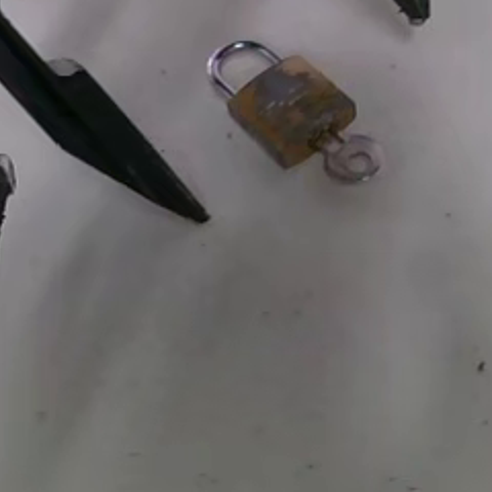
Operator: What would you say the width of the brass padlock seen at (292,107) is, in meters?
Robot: 0.023 meters
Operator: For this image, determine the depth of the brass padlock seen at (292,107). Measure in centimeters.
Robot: 19.6 centimeters
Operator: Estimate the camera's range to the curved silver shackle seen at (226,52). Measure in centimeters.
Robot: 21.6 centimeters
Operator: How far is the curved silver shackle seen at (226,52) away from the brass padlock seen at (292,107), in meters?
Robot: 0.029 meters
